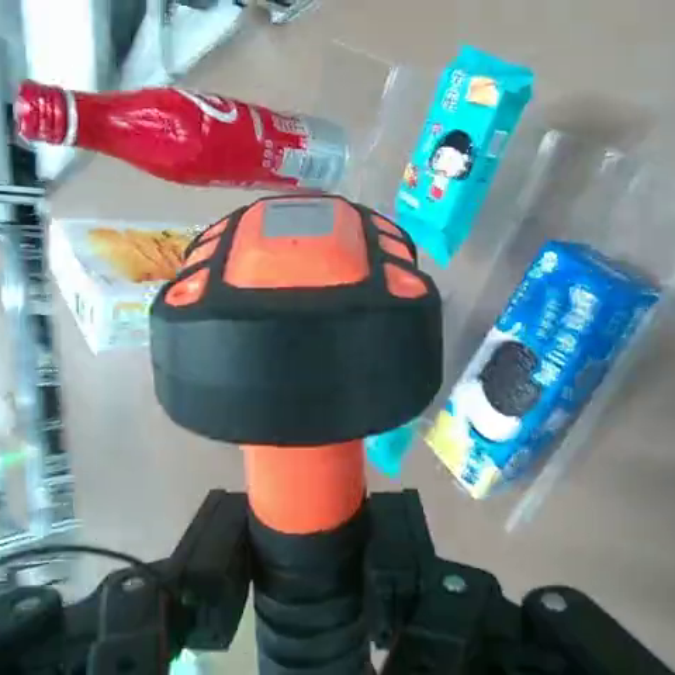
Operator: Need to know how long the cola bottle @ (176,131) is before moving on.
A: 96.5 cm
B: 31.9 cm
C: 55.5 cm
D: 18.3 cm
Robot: D
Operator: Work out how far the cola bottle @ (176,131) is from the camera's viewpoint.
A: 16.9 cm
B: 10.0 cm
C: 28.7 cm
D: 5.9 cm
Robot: C
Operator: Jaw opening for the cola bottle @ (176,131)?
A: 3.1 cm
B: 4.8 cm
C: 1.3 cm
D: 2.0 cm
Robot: B
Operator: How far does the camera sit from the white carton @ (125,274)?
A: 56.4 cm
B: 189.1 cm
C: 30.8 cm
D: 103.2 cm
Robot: C
